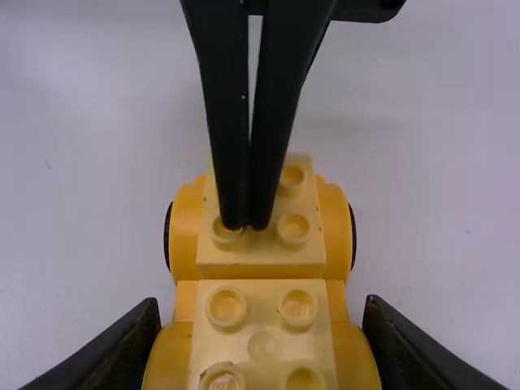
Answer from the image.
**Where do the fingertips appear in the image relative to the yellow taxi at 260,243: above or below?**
below

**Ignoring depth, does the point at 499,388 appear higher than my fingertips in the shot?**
no

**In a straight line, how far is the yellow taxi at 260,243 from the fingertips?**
2.8 centimetres

